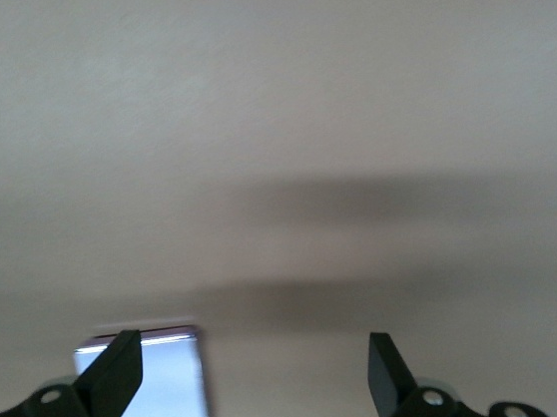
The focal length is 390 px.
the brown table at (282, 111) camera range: 9 inches
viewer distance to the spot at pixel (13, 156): 9 inches
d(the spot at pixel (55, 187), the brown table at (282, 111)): 6 inches
